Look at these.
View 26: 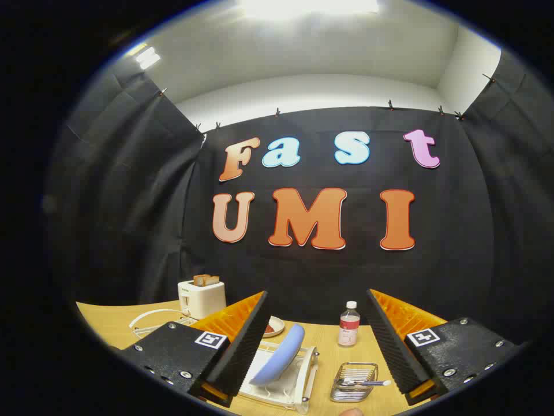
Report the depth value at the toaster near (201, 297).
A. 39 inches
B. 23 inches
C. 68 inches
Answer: B
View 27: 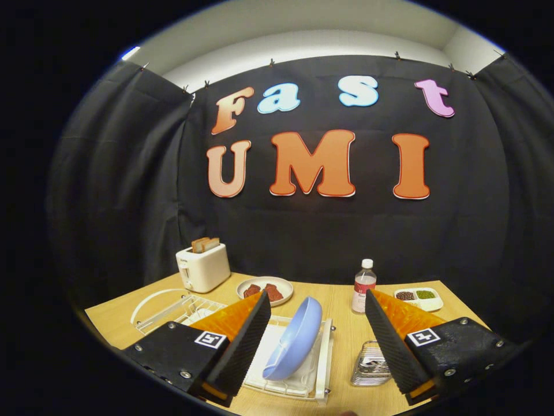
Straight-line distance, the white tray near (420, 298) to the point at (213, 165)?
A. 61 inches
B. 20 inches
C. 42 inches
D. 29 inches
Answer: C
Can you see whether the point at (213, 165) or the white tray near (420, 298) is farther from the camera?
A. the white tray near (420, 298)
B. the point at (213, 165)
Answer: B
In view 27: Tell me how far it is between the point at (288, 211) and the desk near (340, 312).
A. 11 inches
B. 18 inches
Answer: B
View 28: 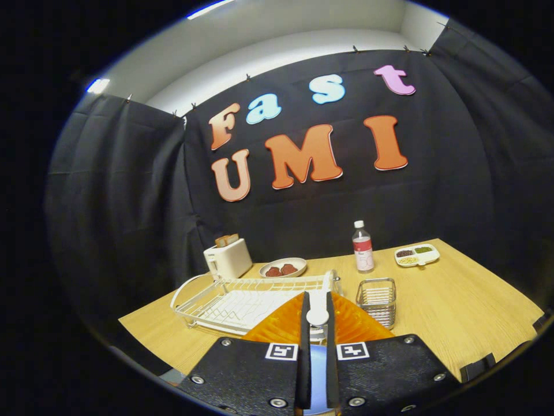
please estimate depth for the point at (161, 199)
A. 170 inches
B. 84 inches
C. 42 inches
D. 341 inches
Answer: C
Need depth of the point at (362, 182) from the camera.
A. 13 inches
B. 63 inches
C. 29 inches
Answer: C
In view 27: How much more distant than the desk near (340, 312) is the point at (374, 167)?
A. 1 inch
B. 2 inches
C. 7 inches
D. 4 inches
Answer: C
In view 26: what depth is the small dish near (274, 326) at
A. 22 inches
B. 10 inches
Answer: A
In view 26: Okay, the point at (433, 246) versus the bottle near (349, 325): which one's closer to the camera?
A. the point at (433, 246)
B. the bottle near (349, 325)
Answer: B
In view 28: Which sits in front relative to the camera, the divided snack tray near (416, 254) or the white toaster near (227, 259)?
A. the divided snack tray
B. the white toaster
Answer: A
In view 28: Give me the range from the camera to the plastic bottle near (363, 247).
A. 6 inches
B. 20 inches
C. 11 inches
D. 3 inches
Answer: B
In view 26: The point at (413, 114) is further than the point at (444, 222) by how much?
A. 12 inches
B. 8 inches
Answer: B
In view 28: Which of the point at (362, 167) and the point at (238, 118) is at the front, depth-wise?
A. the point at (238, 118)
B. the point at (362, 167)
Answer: B
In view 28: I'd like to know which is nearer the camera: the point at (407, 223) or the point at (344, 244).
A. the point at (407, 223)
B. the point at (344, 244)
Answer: A
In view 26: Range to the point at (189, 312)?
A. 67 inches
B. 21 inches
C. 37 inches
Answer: B
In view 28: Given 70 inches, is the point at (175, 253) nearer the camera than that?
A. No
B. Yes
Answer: B
